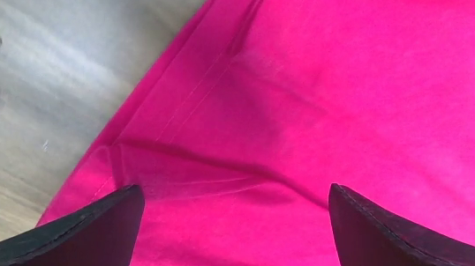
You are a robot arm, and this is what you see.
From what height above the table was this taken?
The camera is at 16.3 cm.
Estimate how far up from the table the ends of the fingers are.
The drop is 3.4 cm.
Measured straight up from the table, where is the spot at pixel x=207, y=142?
It's 0.0 cm up.
